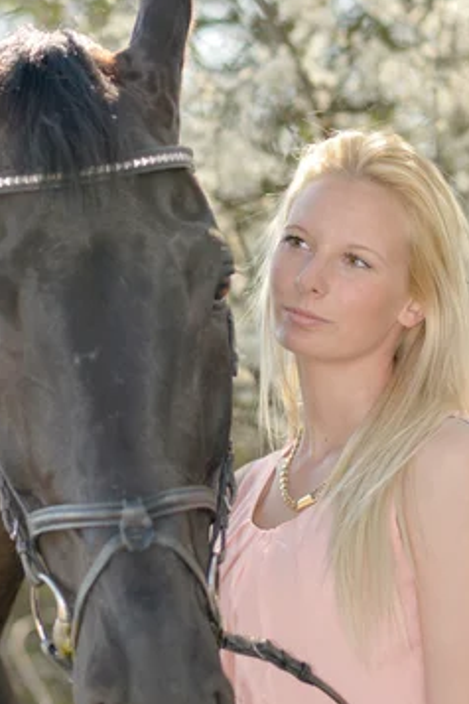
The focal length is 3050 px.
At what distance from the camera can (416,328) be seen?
572 cm

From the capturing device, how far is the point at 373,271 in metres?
5.46

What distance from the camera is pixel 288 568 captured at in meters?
5.24

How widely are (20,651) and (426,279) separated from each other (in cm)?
819

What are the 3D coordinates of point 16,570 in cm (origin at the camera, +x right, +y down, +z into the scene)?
(-43, 43, 596)

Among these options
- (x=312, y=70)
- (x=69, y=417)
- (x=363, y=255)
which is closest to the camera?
(x=69, y=417)

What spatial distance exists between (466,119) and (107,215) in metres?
7.00

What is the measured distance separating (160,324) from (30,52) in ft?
2.31

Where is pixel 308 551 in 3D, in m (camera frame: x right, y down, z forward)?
(0.13, 0.34, 5.22)

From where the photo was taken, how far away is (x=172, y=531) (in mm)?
4517

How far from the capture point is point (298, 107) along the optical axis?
12168mm

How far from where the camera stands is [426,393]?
17.6 feet

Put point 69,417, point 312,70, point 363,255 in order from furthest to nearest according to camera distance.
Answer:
point 312,70, point 363,255, point 69,417

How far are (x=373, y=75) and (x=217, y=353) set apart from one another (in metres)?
7.22

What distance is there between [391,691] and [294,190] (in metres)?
1.22

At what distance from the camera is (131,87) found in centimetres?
521

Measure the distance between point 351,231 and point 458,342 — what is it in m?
0.27

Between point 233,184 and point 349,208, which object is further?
point 233,184

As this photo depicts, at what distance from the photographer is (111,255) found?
4683 millimetres

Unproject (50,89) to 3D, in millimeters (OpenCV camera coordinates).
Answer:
(-298, -423, 4939)

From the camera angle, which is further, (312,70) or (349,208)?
(312,70)

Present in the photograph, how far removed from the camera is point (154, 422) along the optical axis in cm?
456
